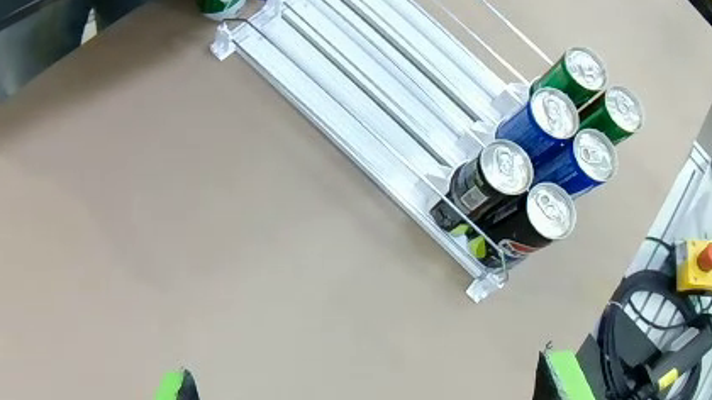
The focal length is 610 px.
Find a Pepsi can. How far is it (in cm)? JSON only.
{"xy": [543, 127], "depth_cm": 52.1}
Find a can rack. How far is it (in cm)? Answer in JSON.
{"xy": [343, 43], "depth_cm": 65.9}
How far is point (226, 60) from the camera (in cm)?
62.1
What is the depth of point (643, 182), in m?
0.716
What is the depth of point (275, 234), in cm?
57.5
